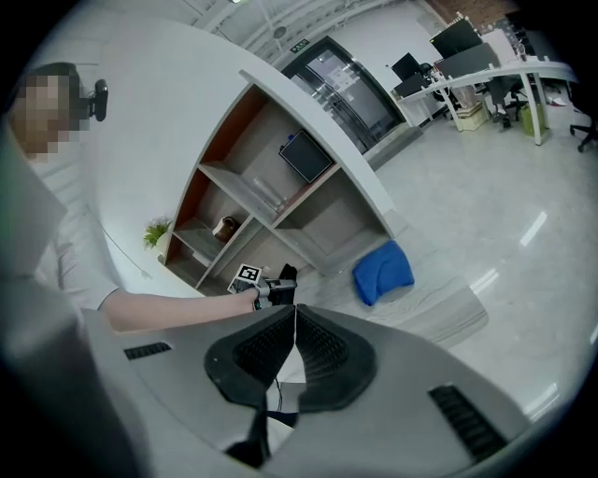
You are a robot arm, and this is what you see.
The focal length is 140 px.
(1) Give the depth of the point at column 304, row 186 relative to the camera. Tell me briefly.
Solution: It's roughly 43.9 cm from the lens.
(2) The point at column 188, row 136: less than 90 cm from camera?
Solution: yes
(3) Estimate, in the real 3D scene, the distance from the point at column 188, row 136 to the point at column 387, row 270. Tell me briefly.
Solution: Around 77.2 cm, point to point.
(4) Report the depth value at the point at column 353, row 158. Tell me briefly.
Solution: I'd say 40.7 cm.
